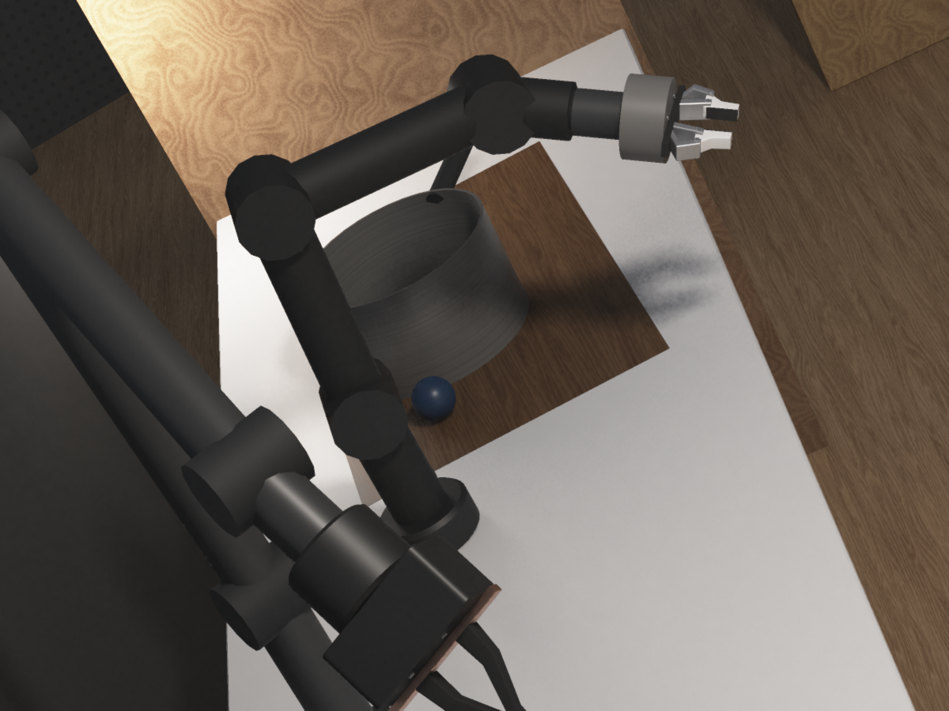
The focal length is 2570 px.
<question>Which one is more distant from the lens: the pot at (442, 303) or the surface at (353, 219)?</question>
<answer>The surface at (353, 219)</answer>
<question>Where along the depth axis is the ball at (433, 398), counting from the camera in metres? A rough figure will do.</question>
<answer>Roughly 2.4 m</answer>
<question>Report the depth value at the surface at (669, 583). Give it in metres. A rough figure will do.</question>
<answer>Roughly 2.1 m</answer>
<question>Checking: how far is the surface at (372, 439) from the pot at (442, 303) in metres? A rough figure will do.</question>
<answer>Roughly 0.3 m</answer>
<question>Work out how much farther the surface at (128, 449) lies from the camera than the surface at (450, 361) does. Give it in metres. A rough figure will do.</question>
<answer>Roughly 0.5 m</answer>
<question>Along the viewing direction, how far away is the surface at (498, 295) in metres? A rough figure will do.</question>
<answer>Roughly 2.5 m</answer>
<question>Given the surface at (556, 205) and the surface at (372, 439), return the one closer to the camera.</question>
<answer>The surface at (372, 439)</answer>
